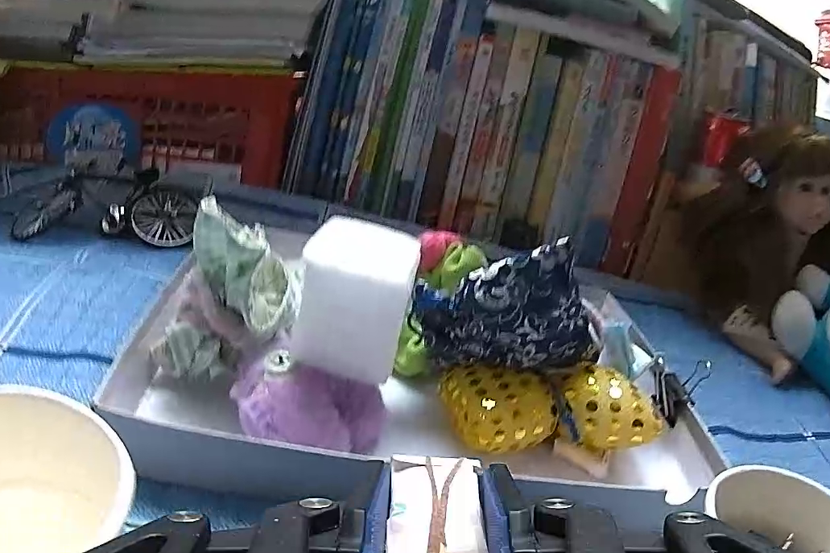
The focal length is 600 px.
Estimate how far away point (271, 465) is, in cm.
22.6
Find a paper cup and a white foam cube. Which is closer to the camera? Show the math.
Paper cup: at (773, 501), depth ≈ 18.5 cm
White foam cube: at (357, 266), depth ≈ 25.4 cm
Depths: 18.5 < 25.4
Closer to the camera: paper cup
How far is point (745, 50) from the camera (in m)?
0.567
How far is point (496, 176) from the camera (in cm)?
59.1
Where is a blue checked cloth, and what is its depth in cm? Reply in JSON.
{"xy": [43, 313], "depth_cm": 30.8}
